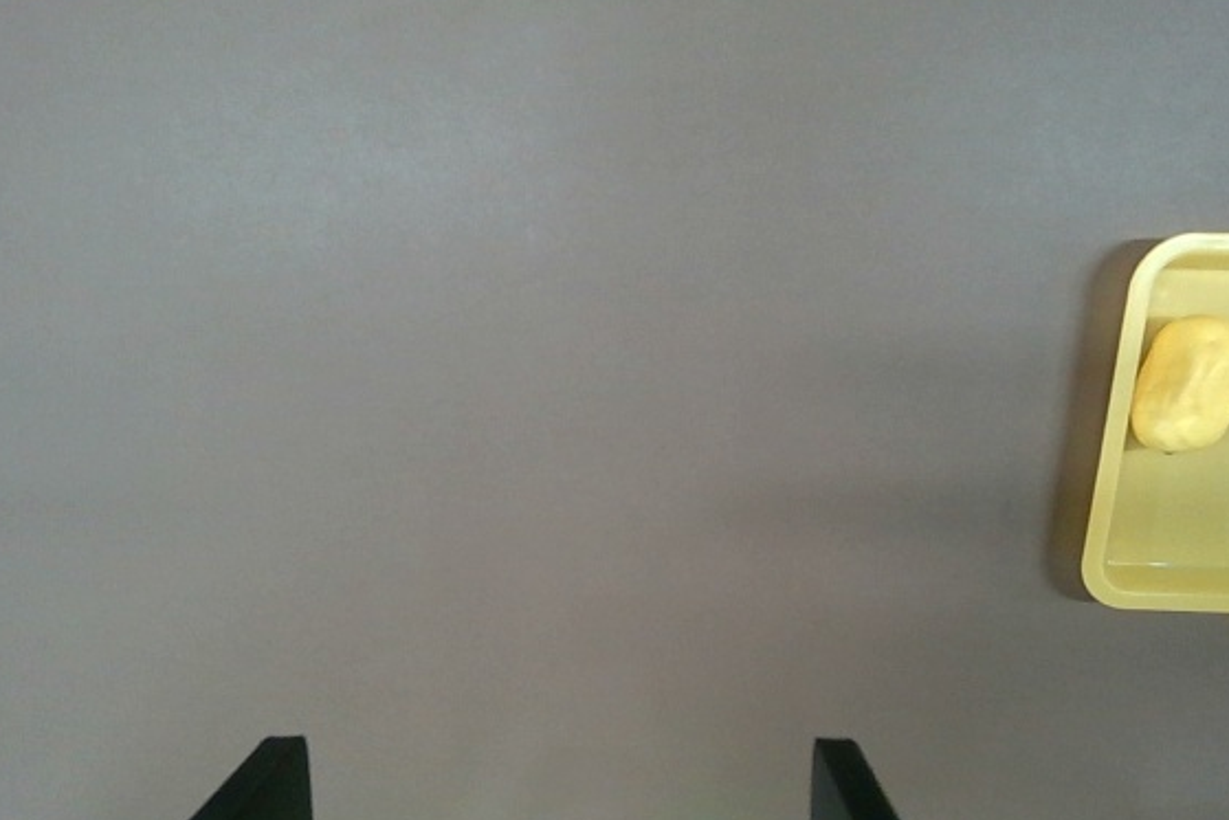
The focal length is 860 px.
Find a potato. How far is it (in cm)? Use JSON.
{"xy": [1197, 370], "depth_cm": 52.9}
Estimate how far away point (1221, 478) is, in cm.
58.5
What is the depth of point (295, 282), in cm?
58.4
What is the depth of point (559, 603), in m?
0.633
